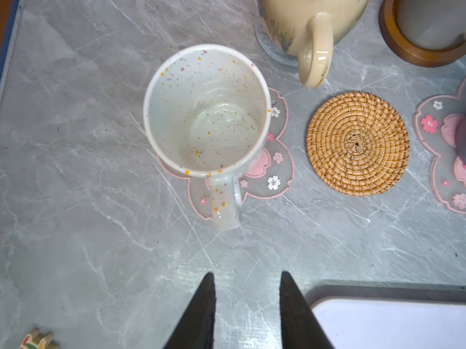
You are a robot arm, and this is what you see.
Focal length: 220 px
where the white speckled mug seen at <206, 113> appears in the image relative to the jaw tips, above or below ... above
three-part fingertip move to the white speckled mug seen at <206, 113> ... 2 inches to the left; 1 inch up; 7 inches forward
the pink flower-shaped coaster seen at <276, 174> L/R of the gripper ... right
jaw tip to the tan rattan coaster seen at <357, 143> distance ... 8 inches
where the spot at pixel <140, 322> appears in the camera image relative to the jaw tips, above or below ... below
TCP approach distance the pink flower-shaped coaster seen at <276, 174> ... 6 inches
